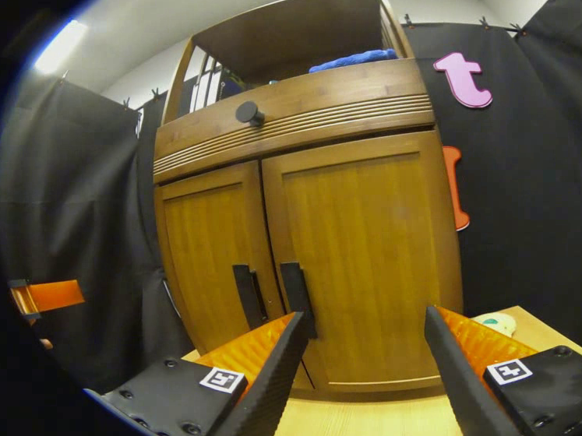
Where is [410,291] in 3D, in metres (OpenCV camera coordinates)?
(0.177, 0.132, 0.334)

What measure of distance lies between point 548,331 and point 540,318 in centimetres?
28.6

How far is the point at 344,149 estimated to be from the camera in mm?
358

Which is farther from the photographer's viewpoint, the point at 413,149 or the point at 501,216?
the point at 501,216

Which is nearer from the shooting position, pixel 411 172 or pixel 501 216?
pixel 411 172

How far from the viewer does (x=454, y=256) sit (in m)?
0.306

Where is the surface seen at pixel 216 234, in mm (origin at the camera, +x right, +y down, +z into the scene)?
(-139, 35, 448)

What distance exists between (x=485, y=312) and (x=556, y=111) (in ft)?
3.210

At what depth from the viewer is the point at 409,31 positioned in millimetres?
707

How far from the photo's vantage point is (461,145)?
66.2 centimetres

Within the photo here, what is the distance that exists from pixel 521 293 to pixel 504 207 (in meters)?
0.388

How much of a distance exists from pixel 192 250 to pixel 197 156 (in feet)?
0.670

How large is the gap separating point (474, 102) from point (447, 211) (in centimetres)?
70.0

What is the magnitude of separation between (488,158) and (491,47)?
2.125 feet

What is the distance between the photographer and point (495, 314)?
0.499 metres

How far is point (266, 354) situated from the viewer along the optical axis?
10.2 cm

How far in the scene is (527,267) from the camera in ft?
1.869

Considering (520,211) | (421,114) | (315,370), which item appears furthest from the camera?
(520,211)

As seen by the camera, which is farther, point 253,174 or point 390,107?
point 253,174

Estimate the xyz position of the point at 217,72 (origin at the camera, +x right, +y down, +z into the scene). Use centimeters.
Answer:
(-23.1, -43.2, 55.4)

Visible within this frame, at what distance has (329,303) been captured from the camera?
383mm

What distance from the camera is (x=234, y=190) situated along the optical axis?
0.430m

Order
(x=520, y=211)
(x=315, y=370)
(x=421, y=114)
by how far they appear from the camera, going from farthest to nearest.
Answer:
(x=520, y=211)
(x=315, y=370)
(x=421, y=114)
